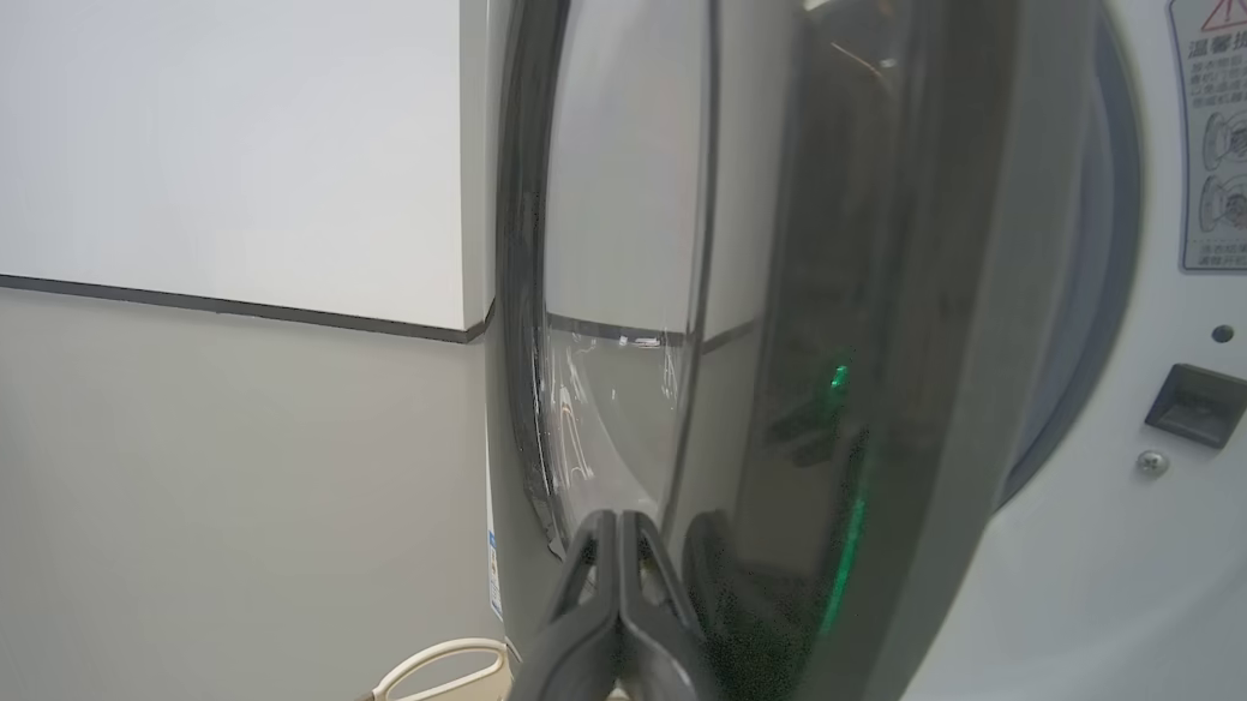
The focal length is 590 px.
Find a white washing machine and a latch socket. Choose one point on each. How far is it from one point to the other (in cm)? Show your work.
White washing machine: at (1152, 600), depth ≈ 16.5 cm
Latch socket: at (1198, 406), depth ≈ 15.2 cm
Offset in the image plane ≈ 5.6 cm
Depth offset = 16.5 − 15.2 = 1.3 cm
Straight-line distance = √(offset in the image plane² + depth offset²) = √(5.6² + 1.3²) = 5.7 cm
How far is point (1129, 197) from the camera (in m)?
0.16
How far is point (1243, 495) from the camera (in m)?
0.14
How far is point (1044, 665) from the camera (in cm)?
19.2
